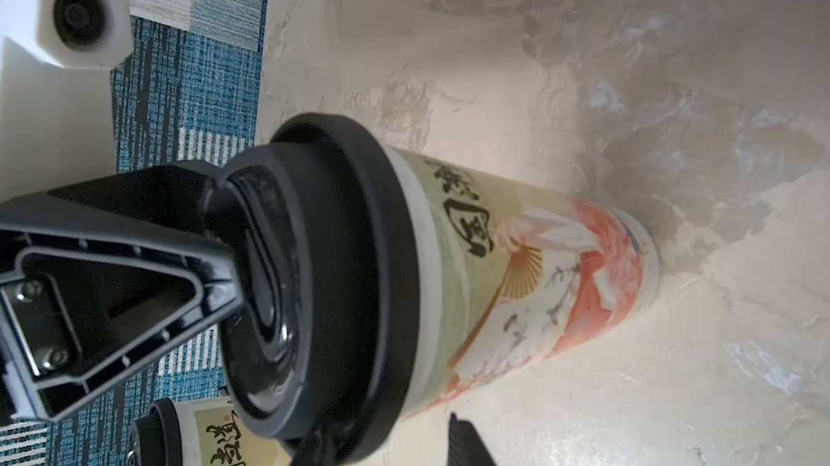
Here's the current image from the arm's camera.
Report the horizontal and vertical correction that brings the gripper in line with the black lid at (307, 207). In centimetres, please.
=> Left by 2.1 cm, up by 4.5 cm.
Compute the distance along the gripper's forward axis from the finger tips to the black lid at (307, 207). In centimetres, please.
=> 2.5 cm.
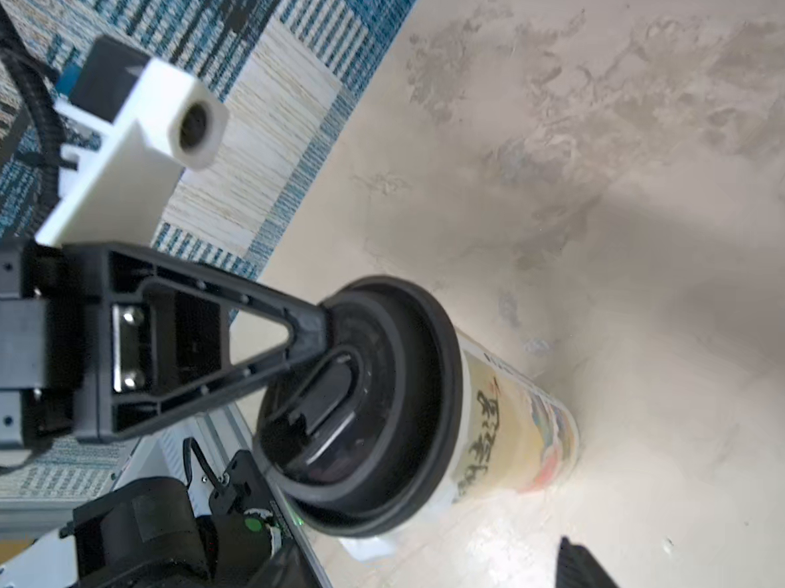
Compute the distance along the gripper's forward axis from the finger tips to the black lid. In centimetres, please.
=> 5.8 cm.
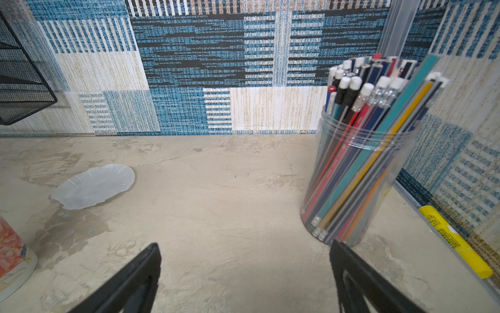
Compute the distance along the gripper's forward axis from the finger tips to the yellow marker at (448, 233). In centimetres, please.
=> 12.1 cm.
